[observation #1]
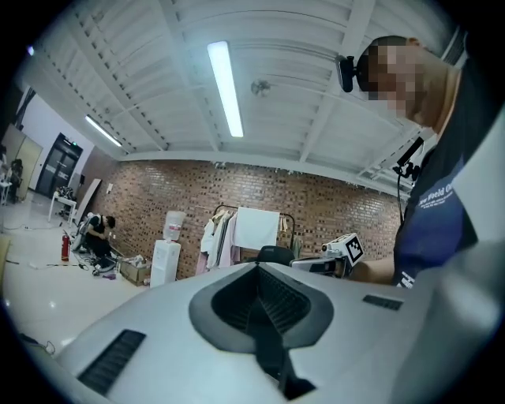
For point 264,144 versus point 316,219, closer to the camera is point 316,219.
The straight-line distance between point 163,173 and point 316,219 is 3.30 meters.
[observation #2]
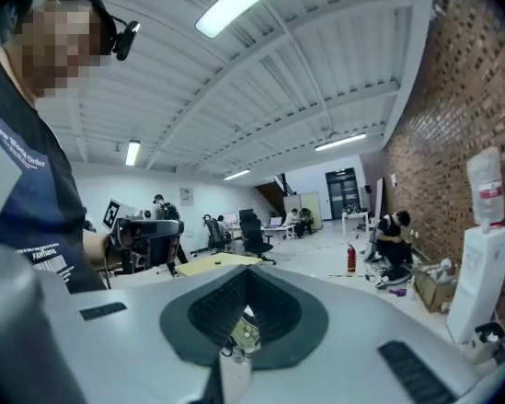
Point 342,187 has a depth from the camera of 5.95 meters.
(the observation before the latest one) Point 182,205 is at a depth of 2.05 meters.
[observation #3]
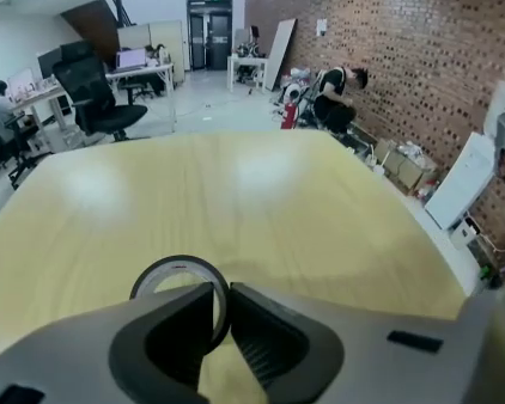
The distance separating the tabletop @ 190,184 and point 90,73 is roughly 1.94 meters.
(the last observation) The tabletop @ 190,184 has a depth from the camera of 0.26 meters.
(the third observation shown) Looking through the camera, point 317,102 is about 2.13 meters away.
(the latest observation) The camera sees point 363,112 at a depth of 2.44 meters.
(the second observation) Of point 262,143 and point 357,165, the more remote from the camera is point 357,165.
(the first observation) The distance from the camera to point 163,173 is 2.27 meters.
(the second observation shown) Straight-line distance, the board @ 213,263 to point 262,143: 3.32 meters.
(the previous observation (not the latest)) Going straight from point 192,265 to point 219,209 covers 4.28 meters.
